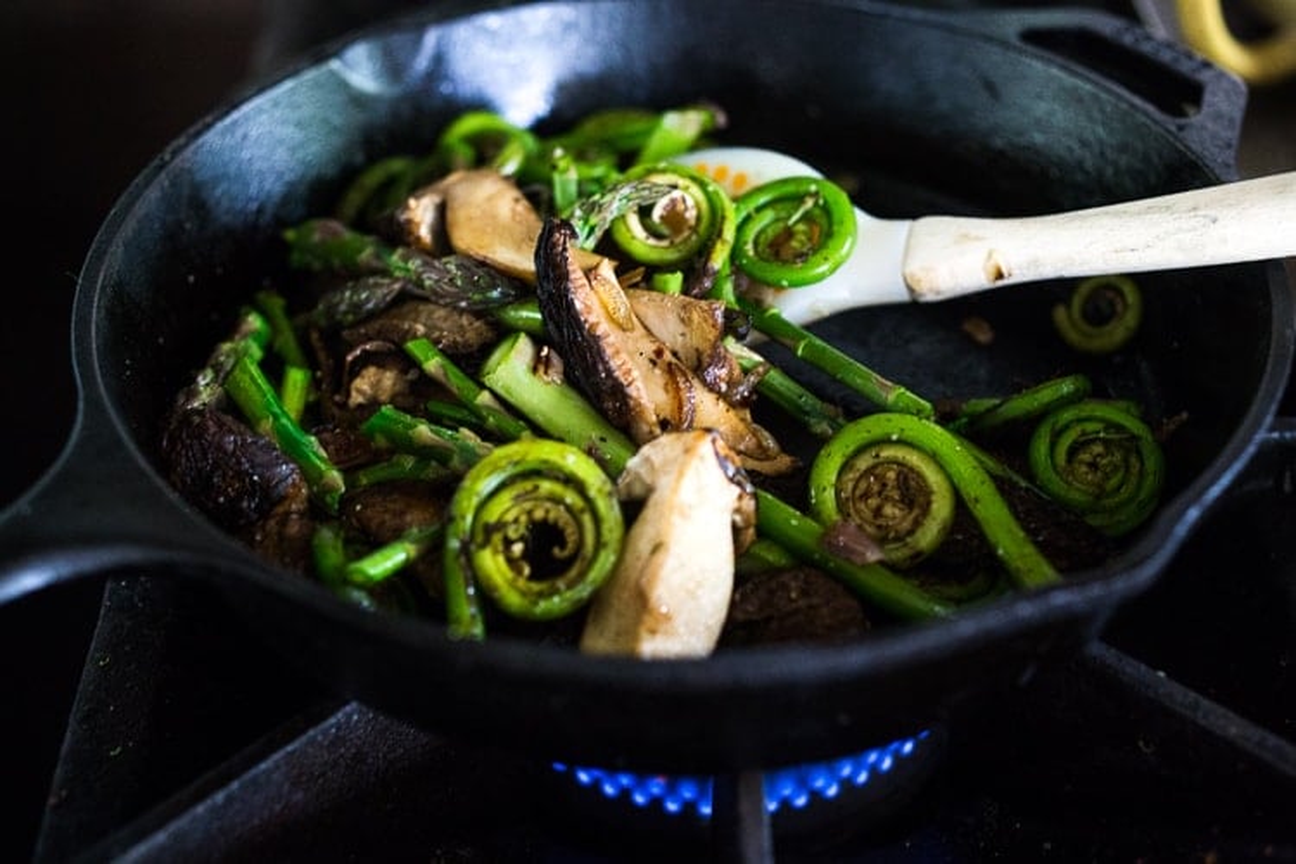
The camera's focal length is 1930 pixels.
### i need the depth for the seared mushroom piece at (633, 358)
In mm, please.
435 millimeters

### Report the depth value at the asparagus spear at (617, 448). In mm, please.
430 millimeters

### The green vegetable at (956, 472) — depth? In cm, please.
42.4 centimeters

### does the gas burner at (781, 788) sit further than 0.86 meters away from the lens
no

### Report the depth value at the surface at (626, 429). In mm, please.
431 millimeters

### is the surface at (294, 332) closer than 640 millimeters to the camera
yes

